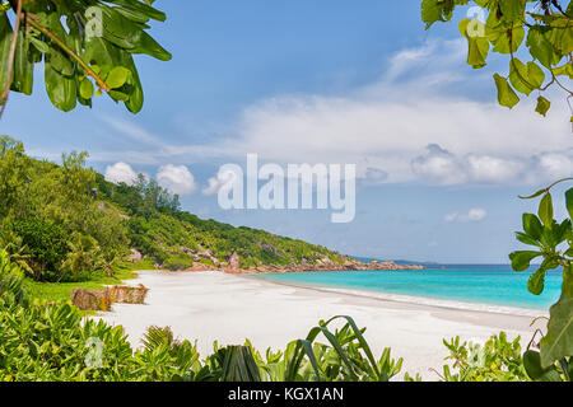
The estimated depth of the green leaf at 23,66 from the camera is 123 cm.
